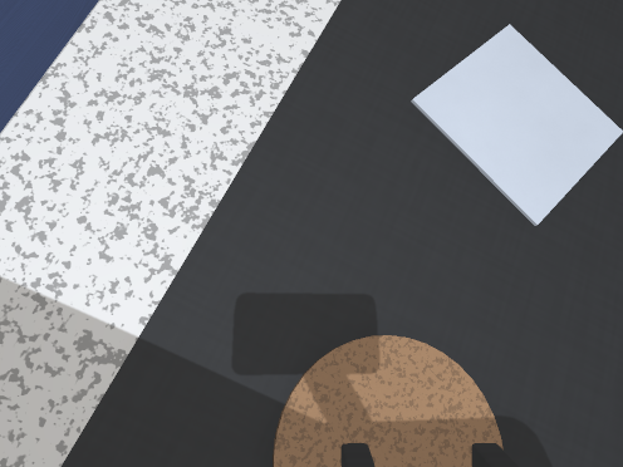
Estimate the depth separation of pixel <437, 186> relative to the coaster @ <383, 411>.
0.046 meters.
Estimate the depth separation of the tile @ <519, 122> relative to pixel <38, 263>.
0.072 meters.
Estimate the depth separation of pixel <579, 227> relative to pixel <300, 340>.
0.049 meters.
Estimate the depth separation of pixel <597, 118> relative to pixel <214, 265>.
0.071 meters.
